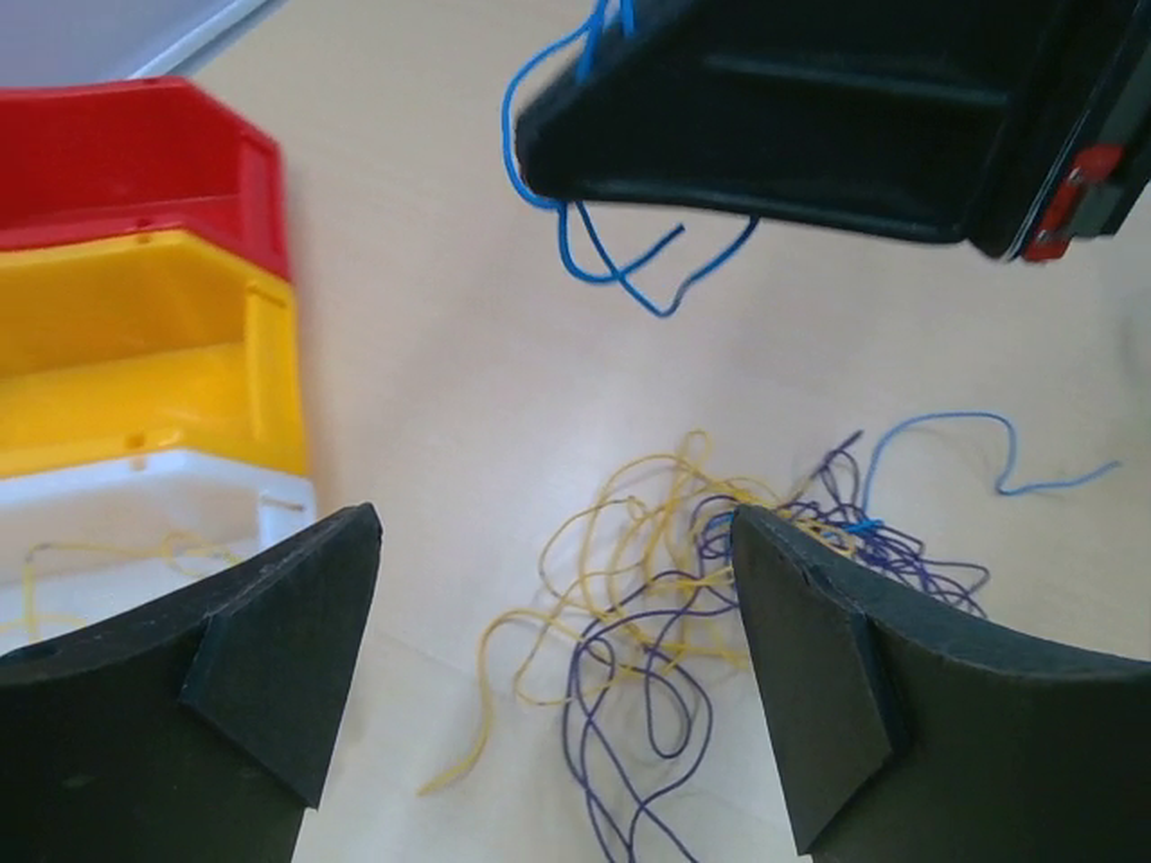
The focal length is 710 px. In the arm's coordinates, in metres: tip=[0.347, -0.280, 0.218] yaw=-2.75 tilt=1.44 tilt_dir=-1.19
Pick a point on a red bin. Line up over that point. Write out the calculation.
Red bin: pixel (126, 157)
Spot straight below the gripper: (534, 709)
Gap right in the picture ≈ -0.249 m
Gap up in the picture ≈ 0.295 m
Picture right, in the arm's axes = (cos(yaw), sin(yaw)) = (cos(-2.75), sin(-2.75)) = (-0.924, -0.382)
Picture up, in the arm's axes = (-sin(yaw), cos(yaw)) = (0.382, -0.924)
Move = gap right × picture right + gap up × picture up = -0.249 × (-0.924, -0.382) + 0.295 × (0.382, -0.924) = (0.343, -0.177) m
New position = tip + move = (0.347, -0.280) + (0.343, -0.177) = (0.690, -0.457) m
Distance to move = √(0.343² + (-0.177)²) = 0.386 m
Already lined up (within 0.02 m)? 0.386 ≥ 0.02, so no
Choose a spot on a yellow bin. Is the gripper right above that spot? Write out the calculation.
Yellow bin: pixel (146, 342)
Spot straight below the gripper: (534, 709)
Gap right in the picture ≈ -0.215 m
Gap up in the picture ≈ 0.181 m
Picture right, in the arm's axes = (cos(yaw), sin(yaw)) = (cos(-2.75), sin(-2.75)) = (-0.924, -0.382)
Picture up, in the arm's axes = (-sin(yaw), cos(yaw)) = (0.382, -0.924)
Move = gap right × picture right + gap up × picture up = -0.215 × (-0.924, -0.382) + 0.181 × (0.382, -0.924) = (0.268, -0.085) m
New position = tip + move = (0.347, -0.280) + (0.268, -0.085) = (0.615, -0.365) m
Distance to move = √(0.268² + (-0.085)²) = 0.281 m
Lined up (within 0.02 m)? 0.281 ≥ 0.02, so no
